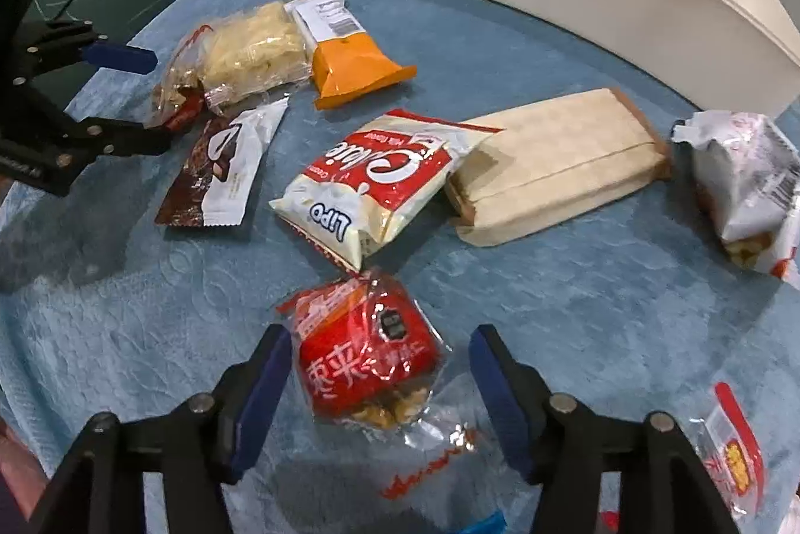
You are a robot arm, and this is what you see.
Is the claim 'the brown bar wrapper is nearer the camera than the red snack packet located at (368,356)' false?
yes
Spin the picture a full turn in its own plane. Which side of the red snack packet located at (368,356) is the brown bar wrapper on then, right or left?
left
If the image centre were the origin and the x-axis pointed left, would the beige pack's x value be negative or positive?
negative
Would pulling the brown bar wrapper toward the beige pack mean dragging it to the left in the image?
no
